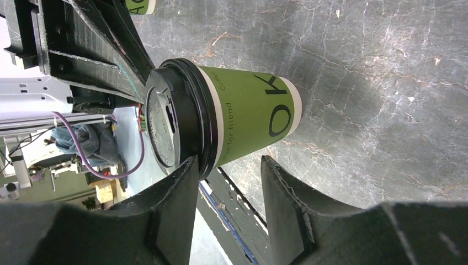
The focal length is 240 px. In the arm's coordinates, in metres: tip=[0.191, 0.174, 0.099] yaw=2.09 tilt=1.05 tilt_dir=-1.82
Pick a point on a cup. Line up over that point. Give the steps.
Cup: pixel (248, 118)
Spot straight below the gripper: (317, 136)
Gap right in the picture ~ -0.008 m
Gap up in the picture ~ 0.022 m
Picture right, in the arm's axes = (cos(yaw), sin(yaw)) = (cos(2.09), sin(2.09)) = (-0.496, 0.868)
Picture up, in the arm's axes = (-sin(yaw), cos(yaw)) = (-0.868, -0.496)
Move = gap right * picture right + gap up * picture up = -0.008 * (-0.496, 0.868) + 0.022 * (-0.868, -0.496) = (-0.015, -0.018) m
Goal = tip + move = (0.191, 0.174) + (-0.015, -0.018) = (0.176, 0.156) m
Length of the move = sqrt((-0.015)**2 + (-0.018)**2) = 0.023 m
Lined up before the move (within 0.02 m)? 0.023 >= 0.02, so no
